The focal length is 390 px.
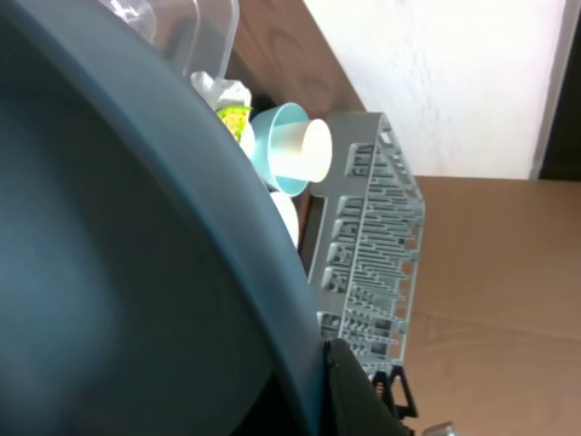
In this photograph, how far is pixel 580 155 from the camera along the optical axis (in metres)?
0.915

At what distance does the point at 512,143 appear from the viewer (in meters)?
0.879

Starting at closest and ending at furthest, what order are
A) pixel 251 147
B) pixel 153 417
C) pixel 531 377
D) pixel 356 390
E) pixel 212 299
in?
pixel 356 390
pixel 212 299
pixel 153 417
pixel 251 147
pixel 531 377

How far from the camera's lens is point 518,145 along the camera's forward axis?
34.88 inches

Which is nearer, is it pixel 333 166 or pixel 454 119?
pixel 333 166

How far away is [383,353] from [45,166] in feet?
3.307

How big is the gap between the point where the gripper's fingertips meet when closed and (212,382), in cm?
4.9

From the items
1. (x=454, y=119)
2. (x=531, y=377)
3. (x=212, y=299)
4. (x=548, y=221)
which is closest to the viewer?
(x=212, y=299)

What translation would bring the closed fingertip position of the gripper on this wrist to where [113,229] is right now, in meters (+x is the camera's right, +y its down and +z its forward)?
(-0.056, -0.031, 0.022)

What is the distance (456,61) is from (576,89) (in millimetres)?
252

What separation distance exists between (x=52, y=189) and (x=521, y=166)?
1.099m

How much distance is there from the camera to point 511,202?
3.499 feet

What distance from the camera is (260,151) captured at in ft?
1.537

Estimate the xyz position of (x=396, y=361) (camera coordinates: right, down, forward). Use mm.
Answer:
(274, 370, 998)

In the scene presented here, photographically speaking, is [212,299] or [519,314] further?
[519,314]

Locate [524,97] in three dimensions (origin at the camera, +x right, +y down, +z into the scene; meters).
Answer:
(0.443, -0.228, 0.715)

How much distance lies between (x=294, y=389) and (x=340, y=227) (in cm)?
56.9

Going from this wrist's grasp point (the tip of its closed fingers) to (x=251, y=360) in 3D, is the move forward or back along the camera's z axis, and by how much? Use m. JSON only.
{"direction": "forward", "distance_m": 0.026}

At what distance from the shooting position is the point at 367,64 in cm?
72.0

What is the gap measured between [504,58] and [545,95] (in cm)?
13.8

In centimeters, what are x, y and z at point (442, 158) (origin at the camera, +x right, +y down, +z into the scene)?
(40.5, -16.0, 102.5)

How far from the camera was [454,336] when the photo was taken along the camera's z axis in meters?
1.035

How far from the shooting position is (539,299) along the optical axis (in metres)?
0.970

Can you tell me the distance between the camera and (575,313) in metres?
0.926

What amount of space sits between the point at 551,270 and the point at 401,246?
0.404m

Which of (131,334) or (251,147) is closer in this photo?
(131,334)

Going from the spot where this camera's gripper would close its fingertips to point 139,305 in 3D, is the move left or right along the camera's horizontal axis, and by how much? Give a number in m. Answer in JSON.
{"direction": "left", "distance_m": 0.052}
